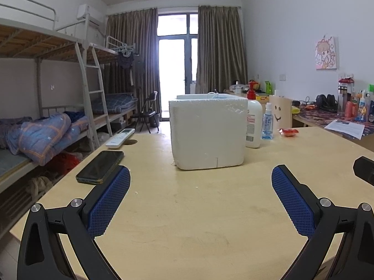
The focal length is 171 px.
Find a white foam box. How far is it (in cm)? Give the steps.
Position in the image: (209, 131)
Opposite edges: (171, 133), (246, 129)
Apparent size = √((246 - 171)² + (133 - 129)²) = 75 px
Real size ≈ 16.5 cm
Distance = focal length · real size / apparent size = 171 · 16.5 / 75 = 37.6 cm
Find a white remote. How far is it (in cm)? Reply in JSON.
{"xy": [120, 138], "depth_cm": 54.4}
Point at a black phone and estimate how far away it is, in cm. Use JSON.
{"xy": [100, 167], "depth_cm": 34.5}
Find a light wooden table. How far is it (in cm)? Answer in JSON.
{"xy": [199, 213], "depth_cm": 23.8}
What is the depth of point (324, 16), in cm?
106.4
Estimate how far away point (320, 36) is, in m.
1.217
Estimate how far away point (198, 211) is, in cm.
24.4
